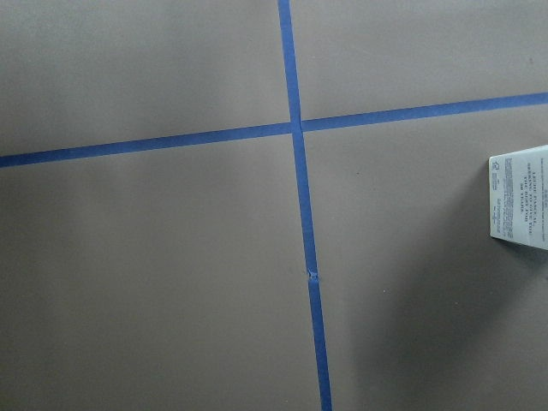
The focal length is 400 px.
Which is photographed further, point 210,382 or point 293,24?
point 210,382

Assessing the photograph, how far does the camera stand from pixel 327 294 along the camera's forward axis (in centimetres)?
35.9

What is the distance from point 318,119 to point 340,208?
80mm

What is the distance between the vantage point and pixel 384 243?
354 mm

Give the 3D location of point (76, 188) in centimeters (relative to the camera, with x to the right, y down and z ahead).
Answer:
(-17.9, -1.7, 36.0)

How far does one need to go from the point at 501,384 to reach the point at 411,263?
139 millimetres

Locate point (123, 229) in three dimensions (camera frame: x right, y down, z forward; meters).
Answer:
(-0.136, 0.020, 0.361)

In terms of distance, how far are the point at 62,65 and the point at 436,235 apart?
36.3 centimetres

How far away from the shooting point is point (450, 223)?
350 mm

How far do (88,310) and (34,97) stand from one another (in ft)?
0.65

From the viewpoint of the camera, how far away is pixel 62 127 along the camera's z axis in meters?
0.36

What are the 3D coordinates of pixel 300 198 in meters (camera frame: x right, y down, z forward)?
(0.023, -0.009, 0.353)

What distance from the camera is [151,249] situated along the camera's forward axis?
361 mm

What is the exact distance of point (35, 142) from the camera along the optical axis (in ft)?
1.17

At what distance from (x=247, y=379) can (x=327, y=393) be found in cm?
7.5

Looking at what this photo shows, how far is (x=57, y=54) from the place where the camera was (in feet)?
1.15

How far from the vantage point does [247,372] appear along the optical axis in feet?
1.20

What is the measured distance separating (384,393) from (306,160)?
22.3 cm

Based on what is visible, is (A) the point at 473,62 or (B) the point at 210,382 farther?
(B) the point at 210,382

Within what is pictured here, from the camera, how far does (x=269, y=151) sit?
351mm

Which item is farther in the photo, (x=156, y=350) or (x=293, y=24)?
(x=156, y=350)
